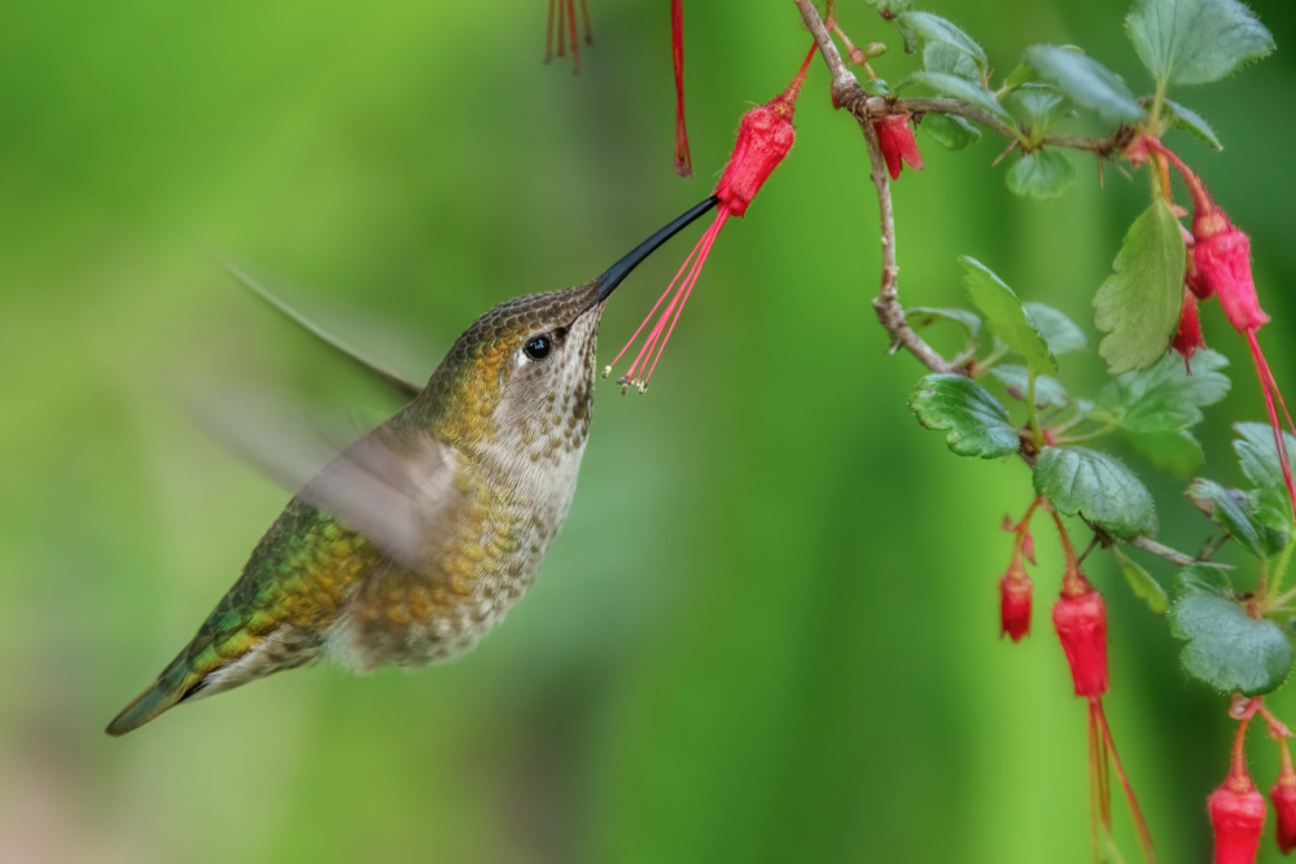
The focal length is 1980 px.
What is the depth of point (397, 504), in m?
0.12
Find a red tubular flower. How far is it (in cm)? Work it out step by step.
Position in the image: (735, 198)
Endpoints: (624, 390), (815, 48)
Apparent size = √((815 − 624)² + (390 − 48)²) = 392 px
True size ≈ 2.2 cm
Depth = focal length × true size ÷ apparent size = 1980 × 2.2 ÷ 392 = 11.1 cm
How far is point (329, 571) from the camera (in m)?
0.13
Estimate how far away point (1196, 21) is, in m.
0.10
